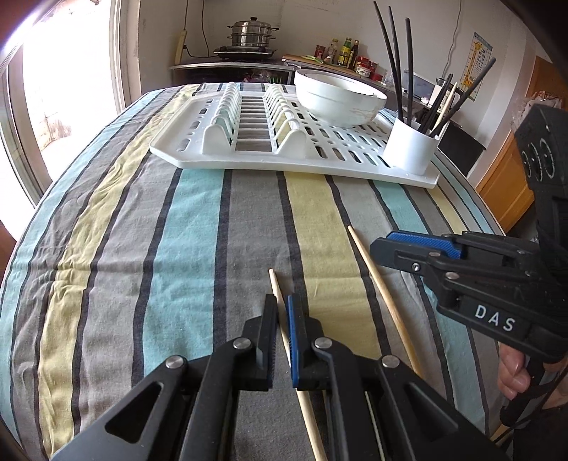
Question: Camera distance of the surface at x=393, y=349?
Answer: 119 millimeters

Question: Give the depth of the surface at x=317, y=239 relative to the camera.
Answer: 166 millimeters

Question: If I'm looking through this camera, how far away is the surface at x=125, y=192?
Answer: 170 millimeters

